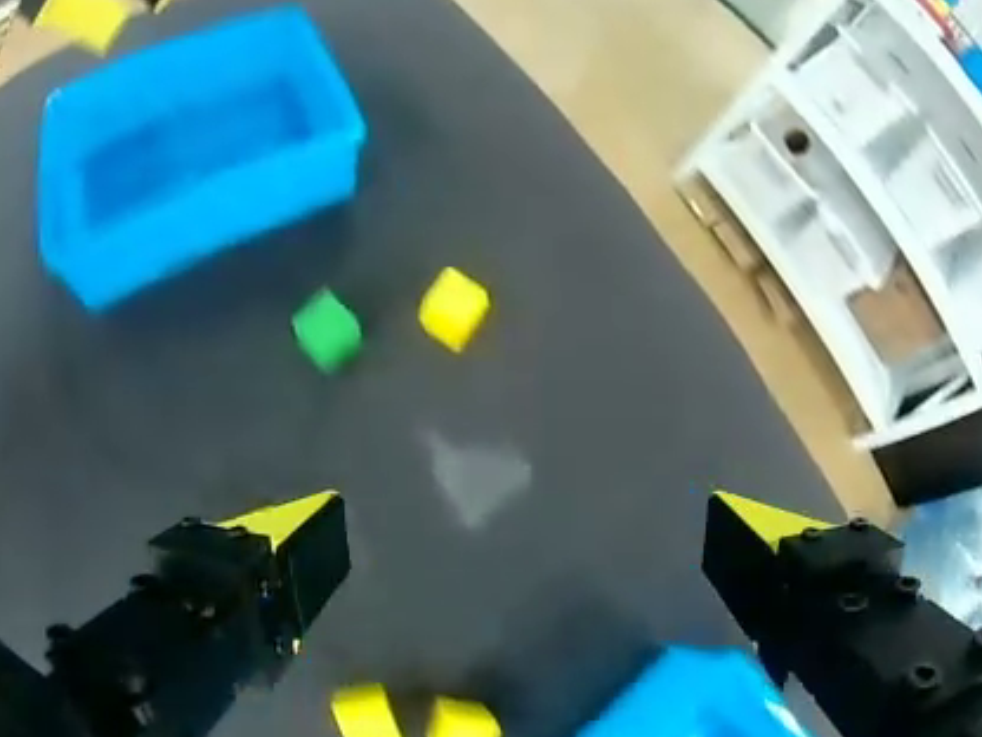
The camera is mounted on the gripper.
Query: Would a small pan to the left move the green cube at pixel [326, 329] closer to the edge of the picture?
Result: no
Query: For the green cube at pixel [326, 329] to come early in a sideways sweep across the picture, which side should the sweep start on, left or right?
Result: left
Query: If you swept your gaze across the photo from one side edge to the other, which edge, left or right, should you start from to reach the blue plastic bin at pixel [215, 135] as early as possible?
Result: left
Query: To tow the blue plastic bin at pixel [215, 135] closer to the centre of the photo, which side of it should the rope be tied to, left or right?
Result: right
